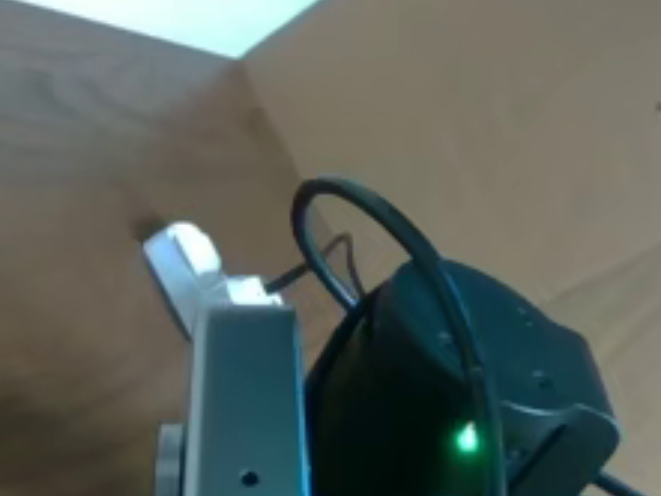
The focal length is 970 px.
Work out how much farther the point at [67, 324] lies from the camera than the point at [477, 315] does. Tell me briefly. Answer: by 12.8 in
Looking at this photo, would you say the point at [563, 321] is nearer to the camera than the point at [599, 404]? Return a boolean. Answer: False
Find the distance between the point at [375, 372] and the camera. Tell me briefly. Answer: 9.5 in or so.
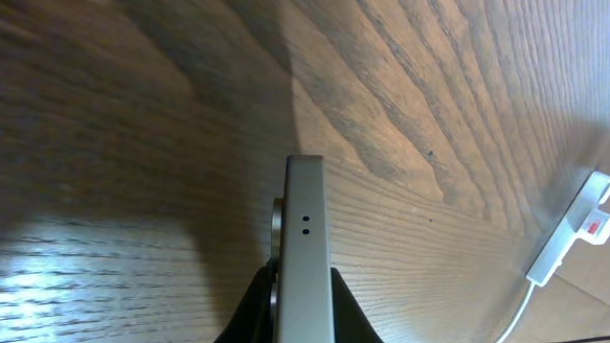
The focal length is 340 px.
Work out how much farther the point at [563, 197] lies from the camera than the point at [19, 135] does. Tell me briefly. Answer: by 15.9 in
Looking at this photo, would you say the point at [387, 177] is nearer to the camera than the point at [424, 214]? Return a boolean. Answer: True
Find the distance between the point at [479, 146] and the camera. Tell me briefly. Answer: 7.7 in or so.
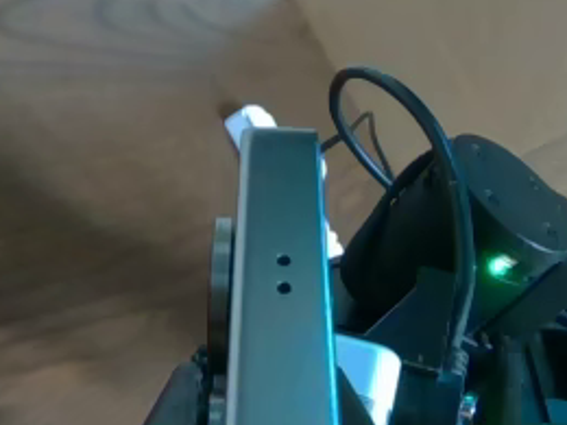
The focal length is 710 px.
Work out how much farther the point at [380, 18] lies from the camera than the point at [59, 225] does. Tell me briefly. Answer: by 23.9 in
Looking at this photo, would you say the point at [177, 232] is nearer to the camera than the point at [358, 1]? Return a boolean. Answer: True
Find the distance between the point at [184, 406] and the camera. Tell me briefly. Answer: 3.2 in or so.
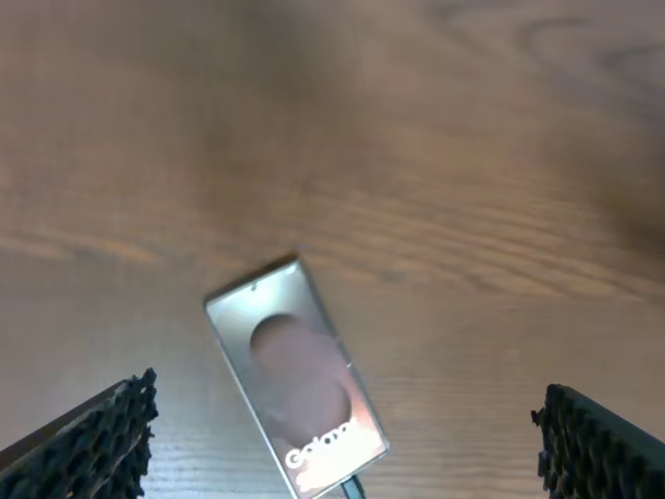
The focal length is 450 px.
Looking at this photo, would you say the point at [504, 433] is nearer to the camera than the point at [110, 254]? Return a boolean. Answer: False
Find the distance between the point at [334, 97] and the camera. Tell me briefly. Answer: 14.7 in or so.
